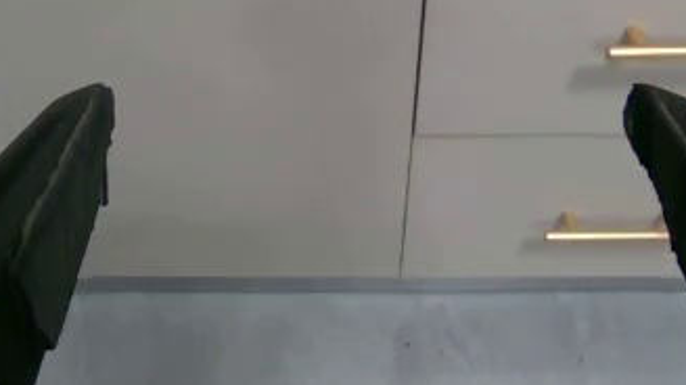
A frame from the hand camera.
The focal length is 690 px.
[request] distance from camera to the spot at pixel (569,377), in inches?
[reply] 27.4
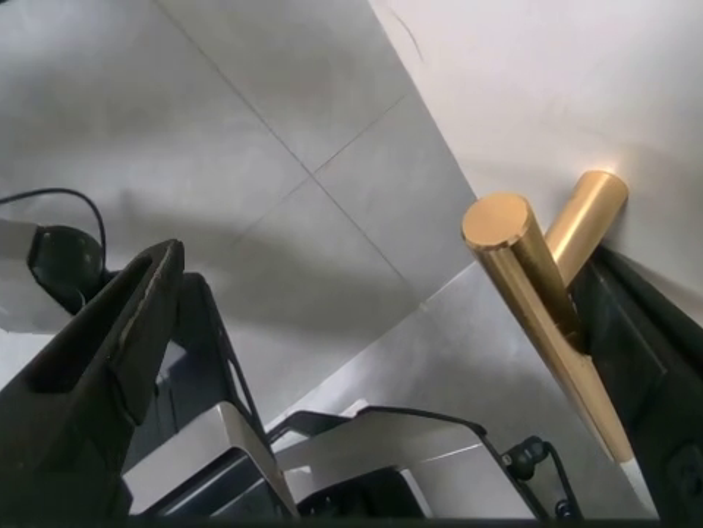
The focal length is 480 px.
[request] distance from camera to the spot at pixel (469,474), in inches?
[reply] 26.0
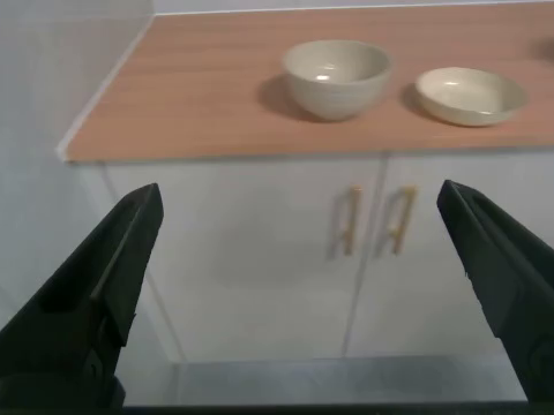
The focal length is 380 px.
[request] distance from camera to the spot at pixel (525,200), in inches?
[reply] 20.8
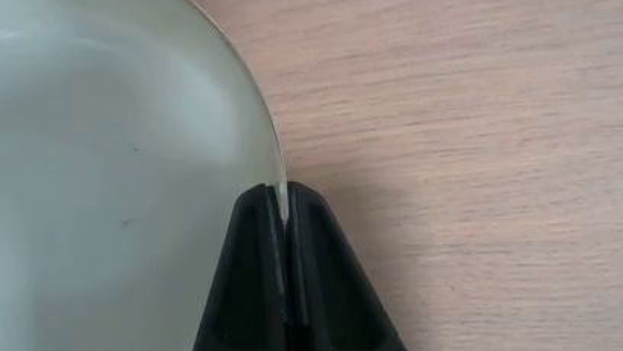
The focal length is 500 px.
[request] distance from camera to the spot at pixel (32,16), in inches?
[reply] 5.5
